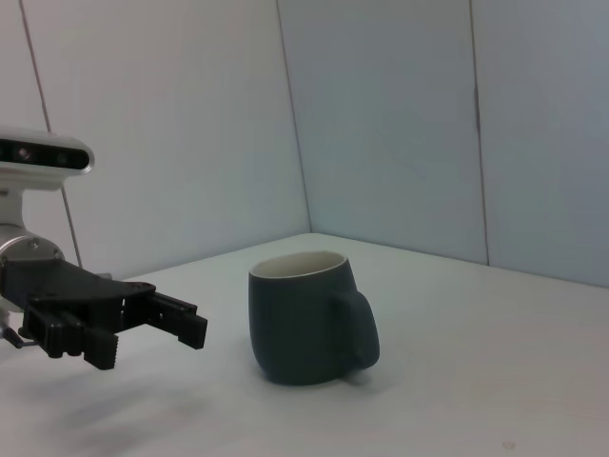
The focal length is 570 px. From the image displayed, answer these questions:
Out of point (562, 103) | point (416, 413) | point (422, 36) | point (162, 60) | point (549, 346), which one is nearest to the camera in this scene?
point (416, 413)

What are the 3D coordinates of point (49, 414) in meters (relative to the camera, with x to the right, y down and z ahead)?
(-0.206, 0.146, 0.459)

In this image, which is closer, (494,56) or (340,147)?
(494,56)

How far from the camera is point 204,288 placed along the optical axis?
76.1 cm

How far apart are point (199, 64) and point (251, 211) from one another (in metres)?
0.250

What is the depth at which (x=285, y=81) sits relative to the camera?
3.231ft

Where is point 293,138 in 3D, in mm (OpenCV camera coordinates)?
(-30, -159, 1003)

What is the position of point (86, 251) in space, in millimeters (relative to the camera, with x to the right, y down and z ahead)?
(-332, 32, 856)

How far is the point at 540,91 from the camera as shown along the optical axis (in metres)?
0.584

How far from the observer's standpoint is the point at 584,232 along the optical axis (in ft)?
1.890

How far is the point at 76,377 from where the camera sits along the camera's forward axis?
52.3cm

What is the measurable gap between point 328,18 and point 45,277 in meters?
0.608

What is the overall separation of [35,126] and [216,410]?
0.560m

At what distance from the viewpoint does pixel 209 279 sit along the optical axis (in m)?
0.796

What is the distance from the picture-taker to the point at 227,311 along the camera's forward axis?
25.61 inches

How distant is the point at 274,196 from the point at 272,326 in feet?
1.847

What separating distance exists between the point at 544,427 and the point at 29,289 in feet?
1.088

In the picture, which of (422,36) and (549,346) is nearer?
(549,346)

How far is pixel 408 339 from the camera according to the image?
0.513 m

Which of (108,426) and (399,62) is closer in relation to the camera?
(108,426)

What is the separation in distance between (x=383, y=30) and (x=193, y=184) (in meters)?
0.378

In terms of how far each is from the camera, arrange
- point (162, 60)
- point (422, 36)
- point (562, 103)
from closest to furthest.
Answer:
point (562, 103) → point (422, 36) → point (162, 60)

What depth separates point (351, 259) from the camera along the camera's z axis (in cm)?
80.3
